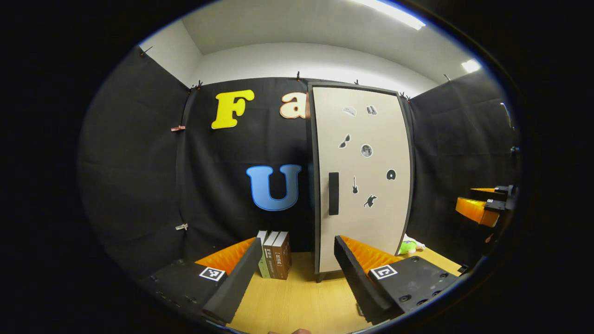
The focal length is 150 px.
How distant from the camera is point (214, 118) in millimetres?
861

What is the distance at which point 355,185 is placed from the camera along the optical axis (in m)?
0.451

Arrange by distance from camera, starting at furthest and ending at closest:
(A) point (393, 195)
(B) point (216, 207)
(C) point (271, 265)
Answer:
(B) point (216, 207), (C) point (271, 265), (A) point (393, 195)

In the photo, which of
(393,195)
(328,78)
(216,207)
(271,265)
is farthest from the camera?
(328,78)

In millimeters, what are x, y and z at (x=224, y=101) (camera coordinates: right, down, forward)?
(-503, -545, 873)

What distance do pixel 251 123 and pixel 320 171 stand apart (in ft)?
2.198

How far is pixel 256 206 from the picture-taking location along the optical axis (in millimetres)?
891

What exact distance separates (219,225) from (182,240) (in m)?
0.308

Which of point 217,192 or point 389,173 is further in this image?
point 217,192

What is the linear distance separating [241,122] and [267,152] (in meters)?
0.300

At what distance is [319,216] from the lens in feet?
1.514

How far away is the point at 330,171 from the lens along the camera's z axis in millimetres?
458

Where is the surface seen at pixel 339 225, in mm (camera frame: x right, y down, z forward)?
(152, 220, 457)

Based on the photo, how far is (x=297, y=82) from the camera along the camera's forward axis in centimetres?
93.7

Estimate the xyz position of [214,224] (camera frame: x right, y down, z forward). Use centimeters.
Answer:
(-53.5, 42.0, 81.5)

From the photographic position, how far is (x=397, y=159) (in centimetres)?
43.9

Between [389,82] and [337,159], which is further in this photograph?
[389,82]

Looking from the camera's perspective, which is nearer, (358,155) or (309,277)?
(358,155)

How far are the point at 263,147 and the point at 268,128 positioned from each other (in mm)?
147

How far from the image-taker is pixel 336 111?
46.1 centimetres

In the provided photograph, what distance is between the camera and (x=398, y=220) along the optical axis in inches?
17.10

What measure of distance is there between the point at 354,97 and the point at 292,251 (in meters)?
1.076

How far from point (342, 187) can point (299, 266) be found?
1.995 feet
